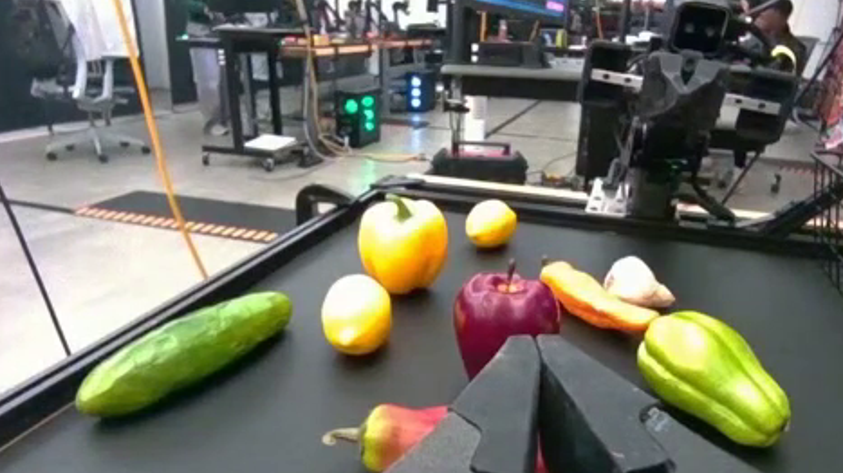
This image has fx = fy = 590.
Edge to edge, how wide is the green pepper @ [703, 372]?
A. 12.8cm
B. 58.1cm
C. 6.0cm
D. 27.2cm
C
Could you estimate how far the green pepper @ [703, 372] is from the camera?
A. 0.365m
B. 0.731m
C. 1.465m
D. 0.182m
A
